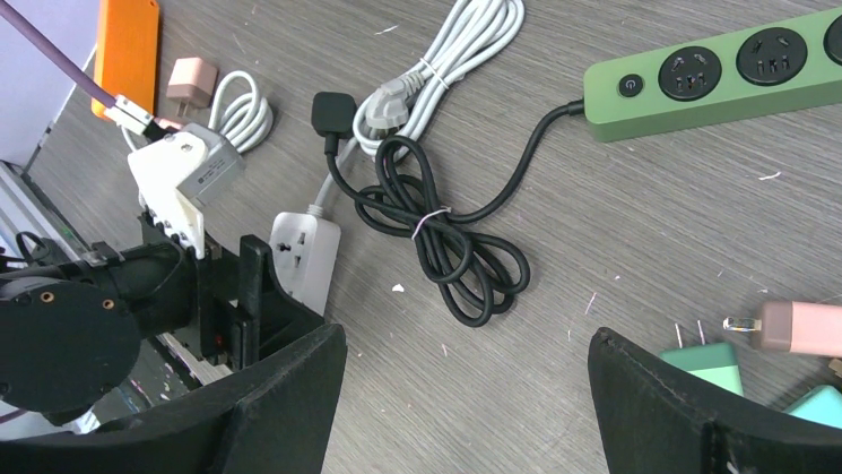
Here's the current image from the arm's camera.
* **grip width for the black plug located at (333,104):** 1.4 inches
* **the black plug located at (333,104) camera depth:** 16.1 inches
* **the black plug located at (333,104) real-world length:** 2.0 inches
